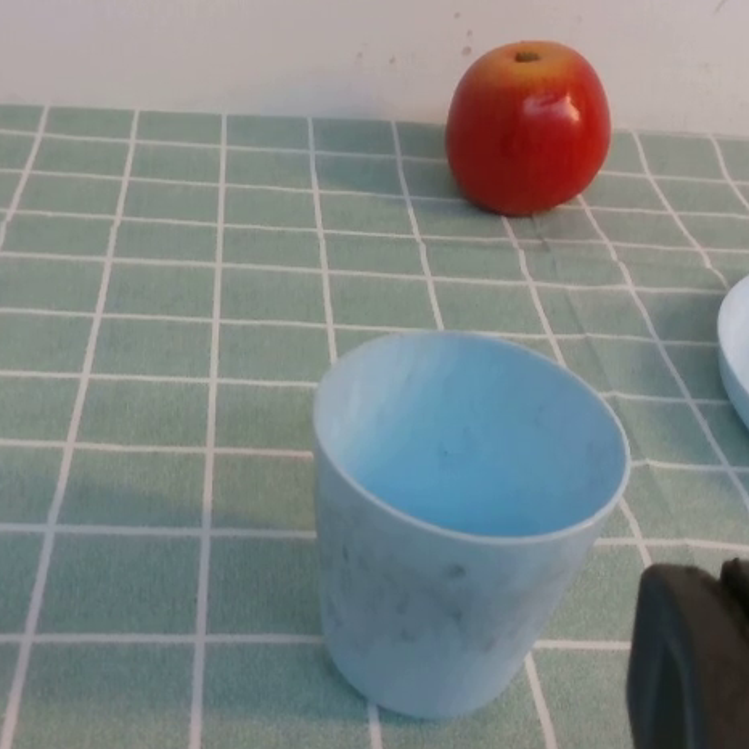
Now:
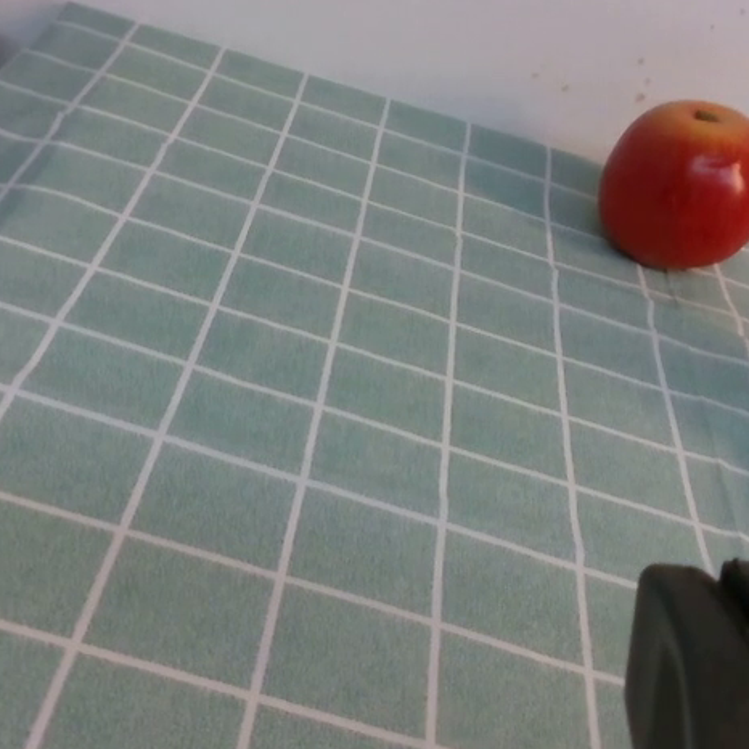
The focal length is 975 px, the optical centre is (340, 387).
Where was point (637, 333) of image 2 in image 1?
[513, 286]
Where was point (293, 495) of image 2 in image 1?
[199, 549]
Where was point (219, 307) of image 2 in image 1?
[90, 376]
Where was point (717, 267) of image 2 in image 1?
[581, 198]
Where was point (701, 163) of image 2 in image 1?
[532, 104]
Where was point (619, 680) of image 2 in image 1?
[555, 643]
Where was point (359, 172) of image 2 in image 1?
[209, 198]
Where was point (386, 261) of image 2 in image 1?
[252, 281]
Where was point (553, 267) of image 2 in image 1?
[420, 242]
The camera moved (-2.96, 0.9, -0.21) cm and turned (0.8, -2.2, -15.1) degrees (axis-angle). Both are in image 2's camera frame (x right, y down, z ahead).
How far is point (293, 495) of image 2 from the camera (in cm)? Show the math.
Same point in image 1: (199, 549)
Lens distortion: small
With the camera's turn undone = (199, 549) rotated by (-0.8, 2.2, 15.1) degrees = (197, 525)
Disparity in x = 197 - 293 = -96 px
Pixels from centre = 197 - 340 = -143 px
Depth = (focal length · move right - pixels from centre · move ahead) / disparity = (975 · (-2.96) - (-143) · (-0.21)) / (-96) = (-2886 - 30.03) / (-96) = -2916.03 / (-96) = 30.4 cm
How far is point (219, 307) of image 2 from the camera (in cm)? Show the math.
Same point in image 1: (90, 376)
Lens distortion: small
With the camera's turn undone = (90, 376) rotated by (-0.8, 2.2, 15.1) degrees = (139, 330)
Disparity in x = 139 - 219 = -80 px
Pixels from centre = 139 - 340 = -201 px
Depth = (focal length · move right - pixels from centre · move ahead) / disparity = (975 · (-2.96) - (-201) · (-0.21)) / (-80) = (-2886 - 42.21) / (-80) = -2928.21 / (-80) = 36.6 cm
